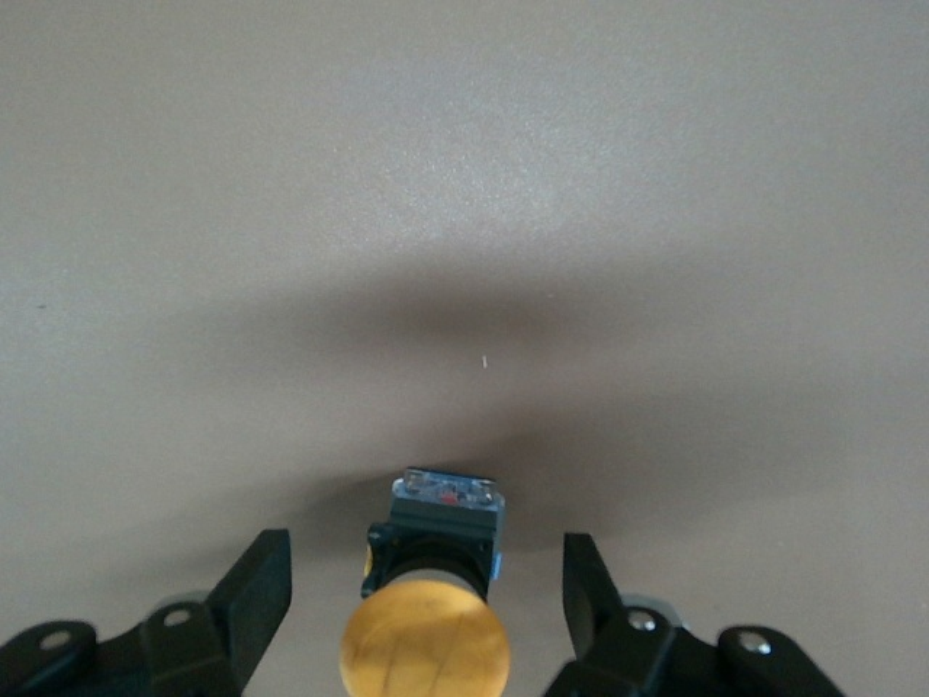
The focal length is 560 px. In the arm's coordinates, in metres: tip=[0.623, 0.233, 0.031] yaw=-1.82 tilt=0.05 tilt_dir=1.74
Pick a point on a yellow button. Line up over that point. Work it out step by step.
Yellow button: pixel (424, 638)
Spot straight below the gripper: (431, 555)
Error right in the picture ≈ 0.003 m
Error up in the picture ≈ 0.004 m
Picture right, in the arm's axes = (cos(yaw), sin(yaw)) = (cos(-1.82), sin(-1.82)) = (-0.247, -0.969)
Picture up, in the arm's axes = (-sin(yaw), cos(yaw)) = (0.969, -0.247)
Move = error right × picture right + error up × picture up = 0.003 × (-0.247, -0.969) + 0.004 × (0.969, -0.247) = (0.003, -0.004) m
Goal = tip + move = (0.623, 0.233) + (0.003, -0.004) = (0.626, 0.229) m
Length of the move = √(0.003² + (-0.004)²) = 0.005 m
Lined up before the move (within 0.02 m)? 0.005 < 0.02, so yes
